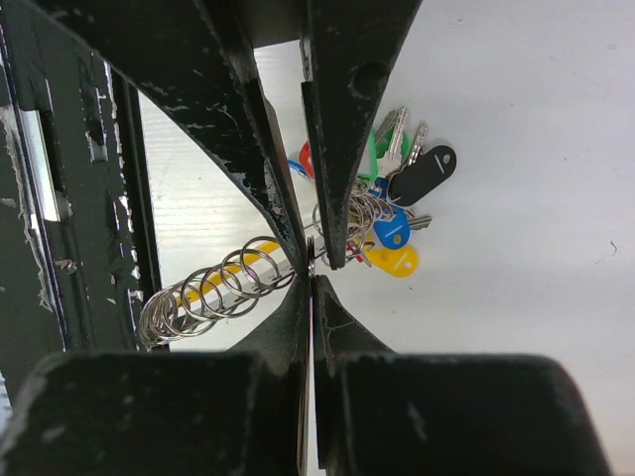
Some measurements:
Query: Which way must the camera pan, right or left, for the black tag @ (435, 166) to leave the frame without ever passing the middle?
Result: Left
Query: If the gripper moved sideways into the yellow tag @ (400, 263), which side of the gripper, right or left, would lead into the contact, as the camera sees it?
Result: Right
Query: If someone slid the yellow tag @ (400, 263) farther out on the gripper's same side, would it move right or left as seen by the camera?
Result: Right
